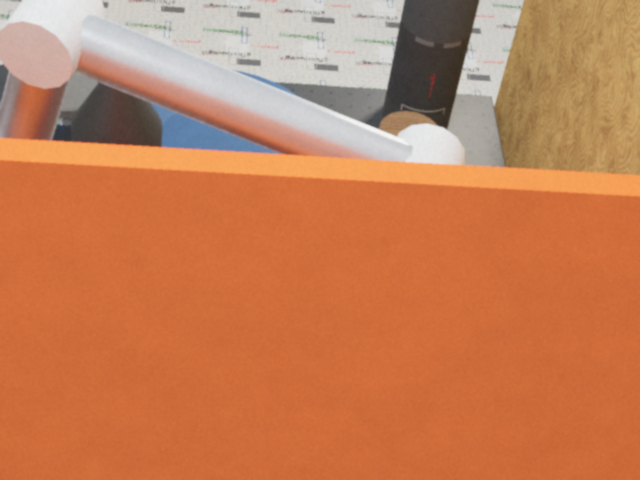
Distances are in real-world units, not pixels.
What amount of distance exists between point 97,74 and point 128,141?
0.725 ft

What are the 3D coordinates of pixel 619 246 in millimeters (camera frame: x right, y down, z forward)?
(203, 4, 871)

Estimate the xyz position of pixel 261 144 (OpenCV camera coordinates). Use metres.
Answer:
(-0.047, -0.077, 1.038)

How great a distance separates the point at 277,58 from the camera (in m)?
2.700

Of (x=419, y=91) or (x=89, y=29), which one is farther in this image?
(x=419, y=91)

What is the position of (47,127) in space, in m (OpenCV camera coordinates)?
(-0.225, -0.093, 1.062)

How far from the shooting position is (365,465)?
1052 millimetres

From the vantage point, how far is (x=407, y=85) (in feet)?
5.201

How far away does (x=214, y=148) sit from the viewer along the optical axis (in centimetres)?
157.9

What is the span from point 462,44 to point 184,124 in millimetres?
357

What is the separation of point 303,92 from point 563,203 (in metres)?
0.876

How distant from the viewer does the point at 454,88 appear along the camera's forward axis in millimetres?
1600

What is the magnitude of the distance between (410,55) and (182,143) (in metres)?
0.299

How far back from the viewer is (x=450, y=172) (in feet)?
2.726

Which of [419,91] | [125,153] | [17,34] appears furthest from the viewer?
[419,91]

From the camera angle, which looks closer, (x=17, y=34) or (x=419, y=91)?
(x=17, y=34)

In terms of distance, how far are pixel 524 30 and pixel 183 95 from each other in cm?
72.1

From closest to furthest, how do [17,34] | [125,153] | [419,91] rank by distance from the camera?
[125,153]
[17,34]
[419,91]

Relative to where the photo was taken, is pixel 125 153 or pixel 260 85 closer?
pixel 125 153

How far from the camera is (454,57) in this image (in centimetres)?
155.2

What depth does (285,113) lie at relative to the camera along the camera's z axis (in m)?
1.022

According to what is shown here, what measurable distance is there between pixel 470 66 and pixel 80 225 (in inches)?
79.26

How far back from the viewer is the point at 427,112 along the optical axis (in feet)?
5.270
